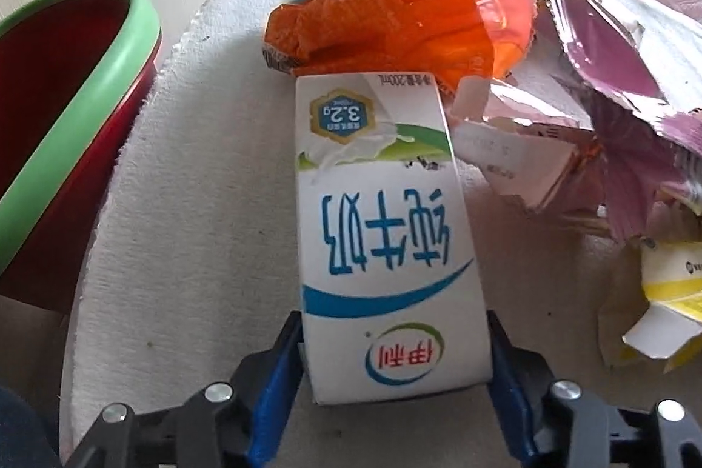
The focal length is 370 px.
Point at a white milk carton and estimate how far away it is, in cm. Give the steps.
Position in the image: (384, 233)
Edge pixels: (297, 243), (470, 227)
Size in the image = sqrt((470 - 297)**2 + (243 - 227)**2) = 174 px
Real size ~ 5.0 cm
Depth = focal length * real size / size in the image = 370 * 5.0 / 174 = 10.6 cm
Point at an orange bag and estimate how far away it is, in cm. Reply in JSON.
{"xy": [413, 8], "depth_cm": 13.4}
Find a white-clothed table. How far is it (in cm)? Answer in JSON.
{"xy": [183, 221], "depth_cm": 13.6}
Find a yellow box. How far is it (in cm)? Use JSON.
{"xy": [699, 293], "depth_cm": 11.5}
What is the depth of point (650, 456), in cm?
5.4
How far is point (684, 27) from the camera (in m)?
0.29
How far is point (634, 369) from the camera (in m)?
0.14
